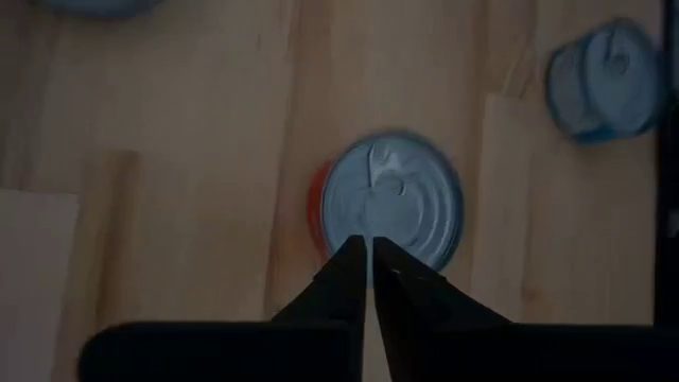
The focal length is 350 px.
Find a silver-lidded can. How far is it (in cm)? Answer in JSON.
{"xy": [605, 81], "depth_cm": 24.7}
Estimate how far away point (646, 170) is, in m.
0.303
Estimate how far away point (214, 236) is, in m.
0.181
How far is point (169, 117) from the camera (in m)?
0.177
